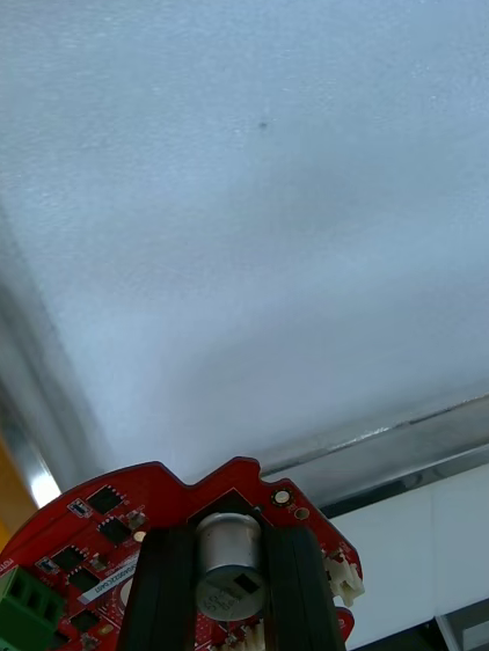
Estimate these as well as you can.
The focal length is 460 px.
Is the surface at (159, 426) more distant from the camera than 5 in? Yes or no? Yes.
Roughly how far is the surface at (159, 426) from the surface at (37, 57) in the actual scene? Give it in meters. 0.145 m.
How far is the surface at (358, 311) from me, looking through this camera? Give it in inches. 7.9 in.
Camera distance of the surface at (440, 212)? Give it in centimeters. 19.1 cm.
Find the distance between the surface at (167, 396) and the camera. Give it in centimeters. 19.6 cm.
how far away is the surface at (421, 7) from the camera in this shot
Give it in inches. 6.3 in.
